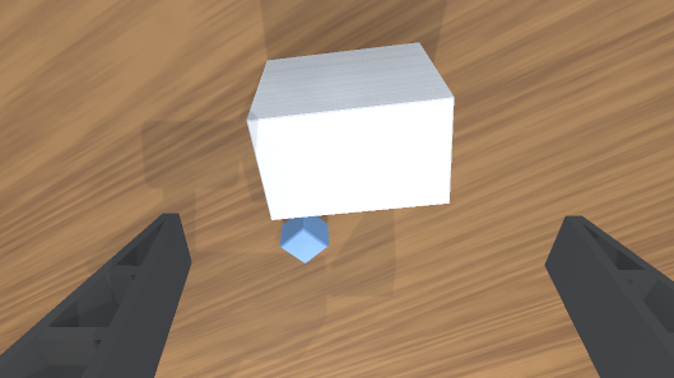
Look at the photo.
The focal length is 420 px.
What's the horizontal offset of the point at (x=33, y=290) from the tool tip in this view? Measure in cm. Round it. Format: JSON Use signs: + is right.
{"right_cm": -19}

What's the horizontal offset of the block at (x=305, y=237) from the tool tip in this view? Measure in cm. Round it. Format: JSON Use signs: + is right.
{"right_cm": -2}

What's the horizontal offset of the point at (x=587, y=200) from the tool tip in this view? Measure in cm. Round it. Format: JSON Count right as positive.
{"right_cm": 13}

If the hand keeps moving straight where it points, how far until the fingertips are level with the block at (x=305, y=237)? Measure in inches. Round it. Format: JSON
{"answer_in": 3}

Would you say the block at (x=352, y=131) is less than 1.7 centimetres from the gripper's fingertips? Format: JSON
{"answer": false}

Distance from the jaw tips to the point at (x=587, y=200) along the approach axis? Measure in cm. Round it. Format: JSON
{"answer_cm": 10}

